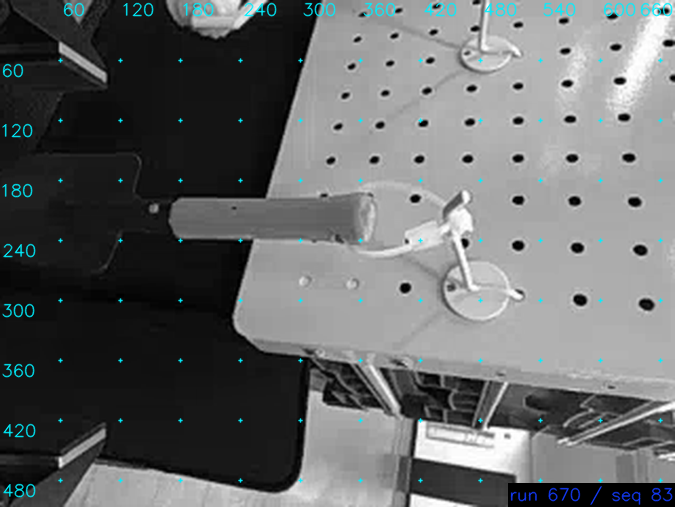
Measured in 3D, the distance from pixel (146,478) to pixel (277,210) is 154.0 centimeters.
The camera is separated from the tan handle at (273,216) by 18.1 centimeters.
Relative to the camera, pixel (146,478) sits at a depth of 141.0 centimeters.
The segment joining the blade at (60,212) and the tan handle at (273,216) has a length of 11.3 centimeters.
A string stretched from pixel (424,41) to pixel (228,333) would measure 24.8 centimeters.
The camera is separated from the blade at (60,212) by 21.5 centimeters.
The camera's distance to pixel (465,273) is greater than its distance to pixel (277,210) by 3.5 centimeters.
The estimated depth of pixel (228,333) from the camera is 27.0 centimeters.
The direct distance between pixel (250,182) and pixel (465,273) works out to 18.4 centimeters.
